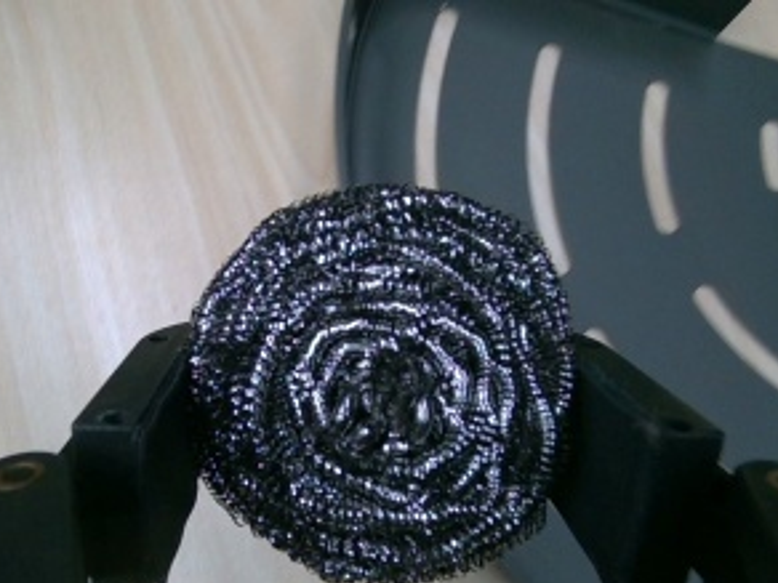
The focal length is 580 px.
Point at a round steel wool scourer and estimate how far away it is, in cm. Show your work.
Pixel: (382, 339)
Endpoints: (193, 386), (571, 386)
Apparent size = 571 - 193 = 378 px
Actual size: about 4.7 cm
Distance = focal length * actual size / apparent size = 580 * 4.7 / 378 = 7.2 cm
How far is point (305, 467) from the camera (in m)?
0.07
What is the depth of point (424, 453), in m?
0.07
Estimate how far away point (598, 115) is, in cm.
20.9
